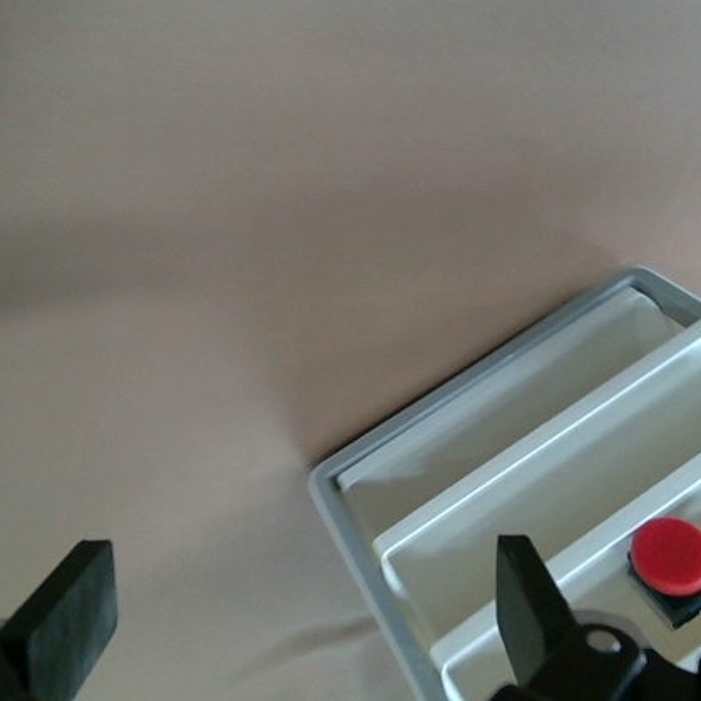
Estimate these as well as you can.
In this image, the button at (673, 559) sits on the gripper's right.
Measured along the approach axis, the fingertips are short of the button at (673, 559) by 15 cm.
